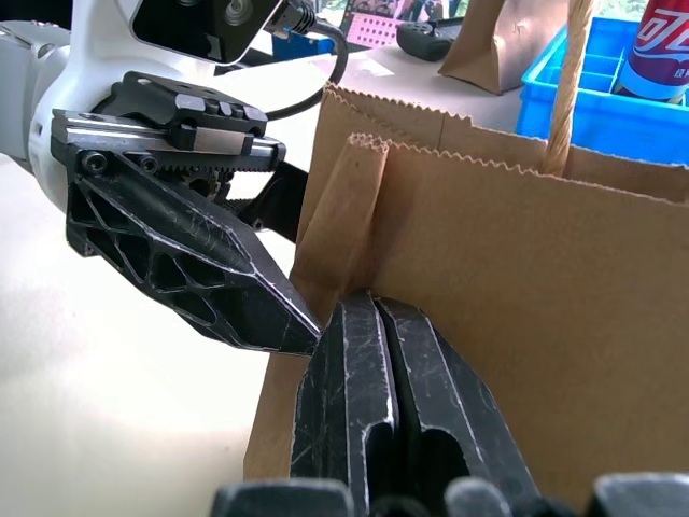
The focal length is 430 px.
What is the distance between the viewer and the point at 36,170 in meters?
0.13

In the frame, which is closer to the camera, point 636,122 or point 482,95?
point 636,122

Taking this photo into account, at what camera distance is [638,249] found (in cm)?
7.6

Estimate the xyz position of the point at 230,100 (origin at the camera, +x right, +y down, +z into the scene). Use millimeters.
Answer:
(-34, -49, 133)

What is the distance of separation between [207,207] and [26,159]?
0.09 m

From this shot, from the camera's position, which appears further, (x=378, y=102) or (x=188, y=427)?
(x=188, y=427)

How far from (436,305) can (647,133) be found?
316 millimetres

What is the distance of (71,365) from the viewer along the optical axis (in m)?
0.22

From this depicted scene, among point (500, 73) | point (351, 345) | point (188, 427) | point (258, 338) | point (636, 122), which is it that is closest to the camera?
point (351, 345)

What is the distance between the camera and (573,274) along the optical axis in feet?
0.27

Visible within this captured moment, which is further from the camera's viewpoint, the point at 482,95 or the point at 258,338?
the point at 482,95

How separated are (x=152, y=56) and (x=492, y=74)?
0.49 meters

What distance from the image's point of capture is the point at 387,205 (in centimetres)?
9.3

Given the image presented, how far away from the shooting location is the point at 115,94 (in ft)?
0.40

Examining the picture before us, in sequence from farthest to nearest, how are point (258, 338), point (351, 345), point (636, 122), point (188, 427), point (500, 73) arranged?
1. point (500, 73)
2. point (636, 122)
3. point (188, 427)
4. point (258, 338)
5. point (351, 345)

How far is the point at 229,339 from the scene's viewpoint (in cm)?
9.7

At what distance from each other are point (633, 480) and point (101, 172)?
114 mm

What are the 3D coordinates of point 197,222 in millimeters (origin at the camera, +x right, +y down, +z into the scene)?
(-32, -8, 96)

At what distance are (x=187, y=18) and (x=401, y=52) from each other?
2.059 feet

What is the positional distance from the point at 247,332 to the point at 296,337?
0.01m

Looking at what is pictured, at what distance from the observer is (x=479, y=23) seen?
51.7cm

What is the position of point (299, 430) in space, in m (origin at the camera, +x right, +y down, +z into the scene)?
(-0.006, 0.025, 0.061)

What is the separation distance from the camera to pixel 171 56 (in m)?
0.14
